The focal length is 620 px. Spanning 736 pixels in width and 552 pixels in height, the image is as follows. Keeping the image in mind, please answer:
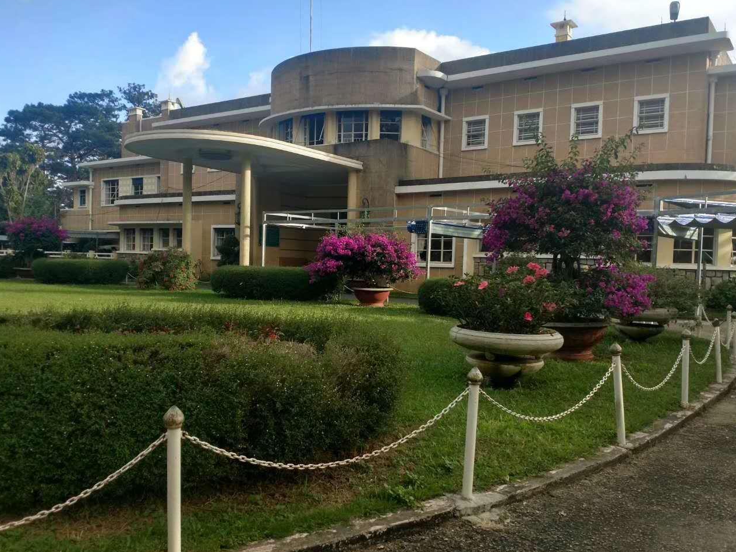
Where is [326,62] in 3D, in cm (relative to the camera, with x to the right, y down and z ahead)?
(-170, -871, 2526)

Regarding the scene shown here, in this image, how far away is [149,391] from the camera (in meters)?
3.94

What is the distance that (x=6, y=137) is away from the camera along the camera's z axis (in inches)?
2613

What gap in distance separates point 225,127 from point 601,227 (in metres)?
27.8

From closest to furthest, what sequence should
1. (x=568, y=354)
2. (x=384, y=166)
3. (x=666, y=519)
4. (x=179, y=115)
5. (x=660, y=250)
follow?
(x=666, y=519)
(x=568, y=354)
(x=660, y=250)
(x=384, y=166)
(x=179, y=115)

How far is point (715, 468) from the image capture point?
555cm

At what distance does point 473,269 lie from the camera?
22.8m

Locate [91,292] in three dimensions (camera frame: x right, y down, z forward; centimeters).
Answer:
(-872, 50, 1958)

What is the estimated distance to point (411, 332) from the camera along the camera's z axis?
11.5m

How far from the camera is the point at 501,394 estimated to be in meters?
7.14

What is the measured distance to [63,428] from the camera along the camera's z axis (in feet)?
12.3

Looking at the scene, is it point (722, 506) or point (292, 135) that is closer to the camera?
point (722, 506)

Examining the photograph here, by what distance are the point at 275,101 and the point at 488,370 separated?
73.6 ft

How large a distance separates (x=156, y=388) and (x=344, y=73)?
22.8m

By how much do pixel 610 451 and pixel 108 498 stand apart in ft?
13.8

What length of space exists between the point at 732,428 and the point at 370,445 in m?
4.32

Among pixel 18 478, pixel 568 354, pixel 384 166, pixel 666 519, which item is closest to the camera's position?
pixel 18 478

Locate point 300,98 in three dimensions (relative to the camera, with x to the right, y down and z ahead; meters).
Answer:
(-2.84, -7.42, 25.98)

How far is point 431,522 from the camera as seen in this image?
13.6 feet

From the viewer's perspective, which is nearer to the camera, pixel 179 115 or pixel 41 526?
pixel 41 526

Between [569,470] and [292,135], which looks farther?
[292,135]

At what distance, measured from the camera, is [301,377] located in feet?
14.2

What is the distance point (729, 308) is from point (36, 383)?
39.5 ft
